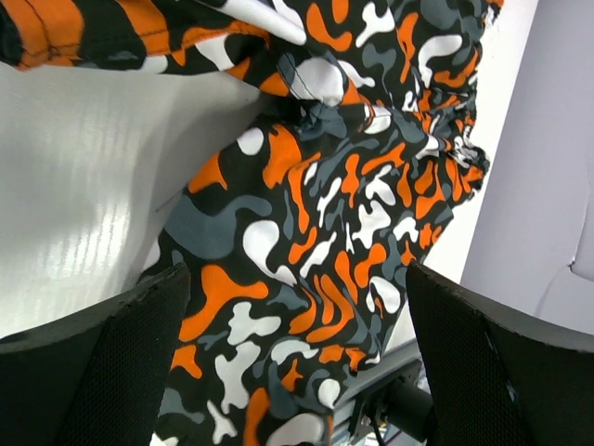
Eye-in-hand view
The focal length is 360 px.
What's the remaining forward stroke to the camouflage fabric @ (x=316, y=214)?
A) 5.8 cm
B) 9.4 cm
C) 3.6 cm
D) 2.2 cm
B
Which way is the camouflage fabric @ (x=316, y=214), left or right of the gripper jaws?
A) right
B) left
A
